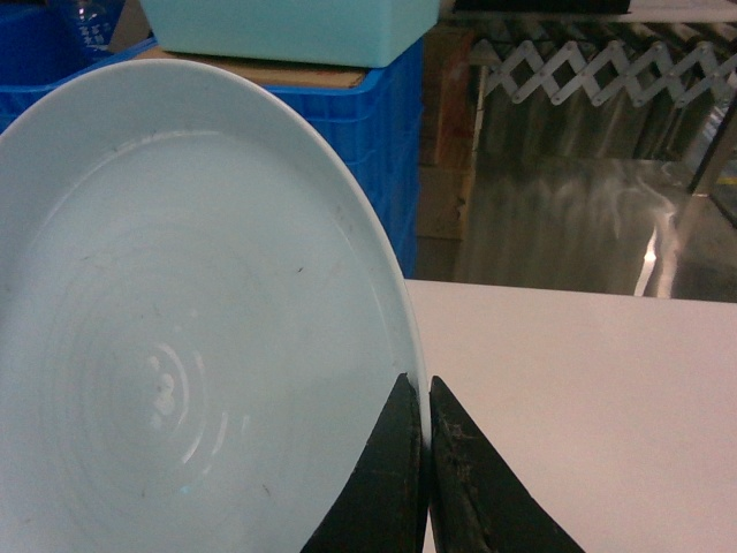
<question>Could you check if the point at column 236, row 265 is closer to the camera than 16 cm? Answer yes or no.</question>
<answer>yes</answer>
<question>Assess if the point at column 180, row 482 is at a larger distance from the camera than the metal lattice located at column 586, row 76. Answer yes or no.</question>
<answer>no</answer>
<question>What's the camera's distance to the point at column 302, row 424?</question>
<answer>11.5 cm</answer>
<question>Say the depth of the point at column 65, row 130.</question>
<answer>13.2 cm</answer>
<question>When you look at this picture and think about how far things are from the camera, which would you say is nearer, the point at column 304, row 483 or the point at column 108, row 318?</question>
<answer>the point at column 304, row 483</answer>
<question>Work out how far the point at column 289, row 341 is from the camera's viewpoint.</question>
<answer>12.0 cm</answer>
